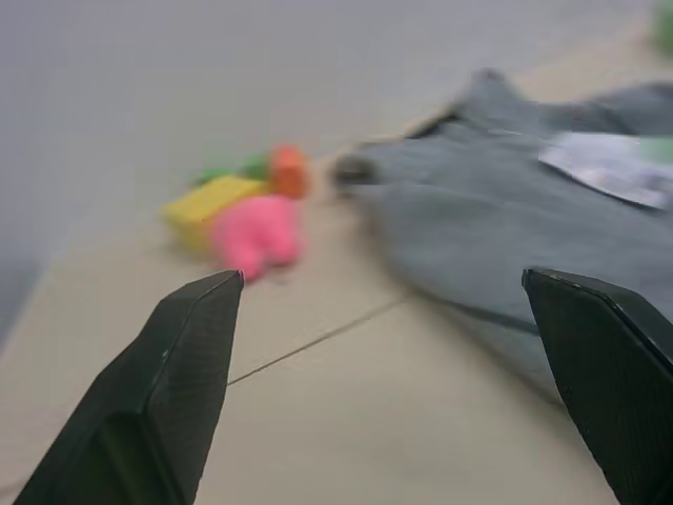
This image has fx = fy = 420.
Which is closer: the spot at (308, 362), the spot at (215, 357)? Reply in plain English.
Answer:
Of the spot at (308, 362) and the spot at (215, 357), the lower depth value goes to the spot at (215, 357).
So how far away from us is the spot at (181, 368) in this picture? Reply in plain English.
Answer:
The distance from the camera to the spot at (181, 368) comes out to 2.6 inches.
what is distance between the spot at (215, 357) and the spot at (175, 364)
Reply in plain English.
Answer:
The distance from the spot at (215, 357) to the spot at (175, 364) is 0.7 inches.
